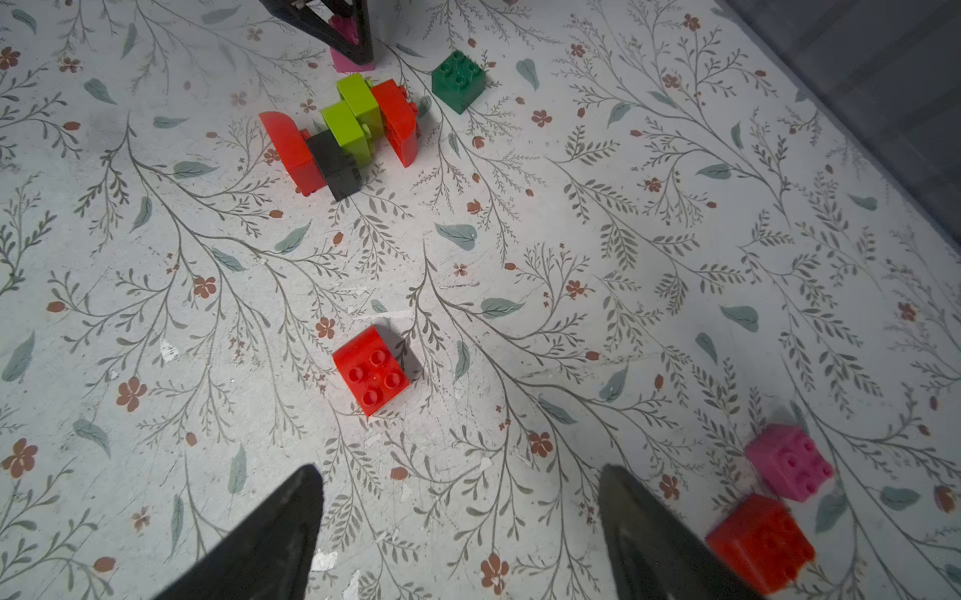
What left-right shift would put the TCP in line with the loose red brick? Left 6.0 cm.
How far to go forward till I'm level with the loose red brick? ~10.6 cm.
